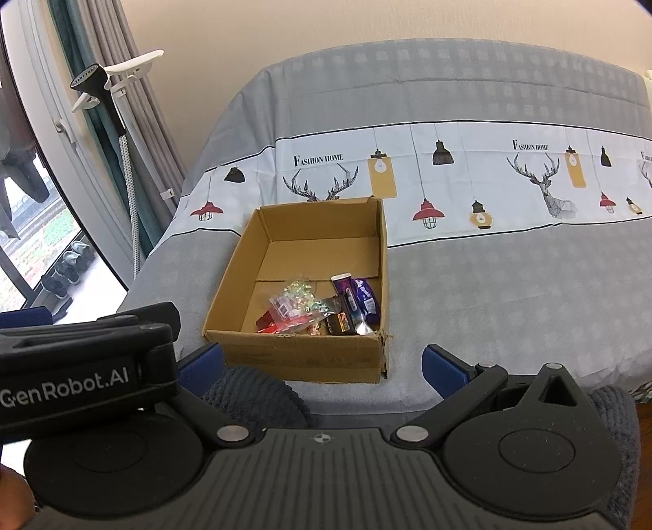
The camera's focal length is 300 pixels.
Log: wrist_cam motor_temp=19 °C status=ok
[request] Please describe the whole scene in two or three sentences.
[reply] An open cardboard box holding a few small wrapped items rests on a sofa draped with a grey cover that has a white band printed with deer and lamps. Black gripper hardware with blue-tipped jaws fills the bottom of the view. On the left are curtains, a white stand with a ribbed hose, and a glass door with shoes beyond it.
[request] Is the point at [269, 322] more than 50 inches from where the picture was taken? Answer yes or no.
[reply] no
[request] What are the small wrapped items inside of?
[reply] The small wrapped items are inside the open cardboard box.
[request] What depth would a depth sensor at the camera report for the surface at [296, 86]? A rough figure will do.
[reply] approximately 29 inches
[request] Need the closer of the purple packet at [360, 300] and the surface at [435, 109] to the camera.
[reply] the purple packet at [360, 300]
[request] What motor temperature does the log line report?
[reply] 19 °C
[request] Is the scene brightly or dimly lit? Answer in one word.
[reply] Brightly
